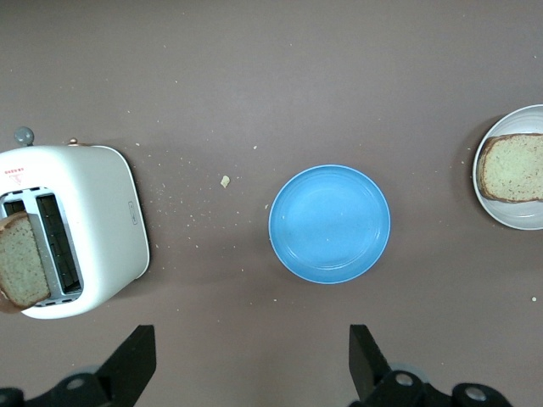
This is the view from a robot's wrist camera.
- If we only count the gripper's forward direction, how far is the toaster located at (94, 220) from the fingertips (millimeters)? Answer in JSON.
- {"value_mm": 254}
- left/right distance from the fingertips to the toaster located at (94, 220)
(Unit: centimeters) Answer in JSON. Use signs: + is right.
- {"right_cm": -21.9}
